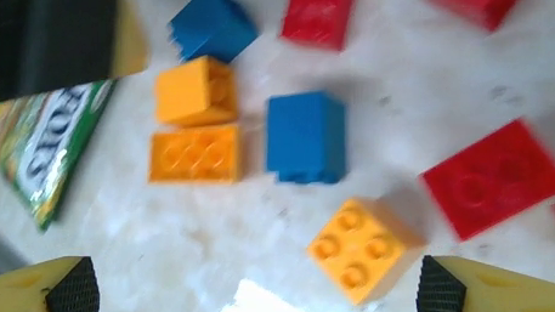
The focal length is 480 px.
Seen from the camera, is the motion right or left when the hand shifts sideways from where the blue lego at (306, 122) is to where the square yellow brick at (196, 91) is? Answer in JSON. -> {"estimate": "left"}
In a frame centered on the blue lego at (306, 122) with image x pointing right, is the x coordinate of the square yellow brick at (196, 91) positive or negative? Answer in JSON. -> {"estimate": "negative"}
